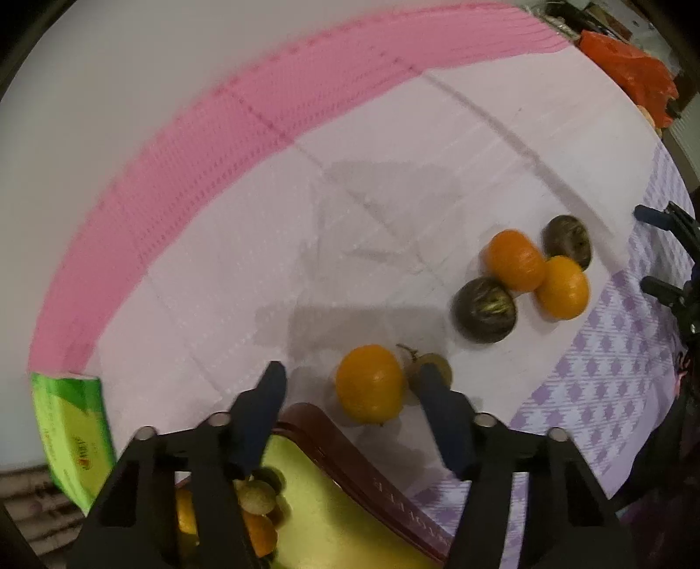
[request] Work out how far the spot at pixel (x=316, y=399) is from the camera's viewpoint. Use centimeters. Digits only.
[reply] 15.2
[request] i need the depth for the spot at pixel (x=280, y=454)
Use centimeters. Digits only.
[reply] 14.8
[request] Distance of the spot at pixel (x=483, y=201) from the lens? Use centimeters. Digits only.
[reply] 16.5
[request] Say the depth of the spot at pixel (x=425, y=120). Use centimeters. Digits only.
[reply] 17.7
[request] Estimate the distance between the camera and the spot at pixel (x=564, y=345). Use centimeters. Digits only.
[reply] 14.7
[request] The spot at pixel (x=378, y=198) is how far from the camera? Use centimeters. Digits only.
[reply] 16.9
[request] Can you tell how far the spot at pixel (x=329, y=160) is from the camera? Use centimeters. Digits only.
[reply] 17.5
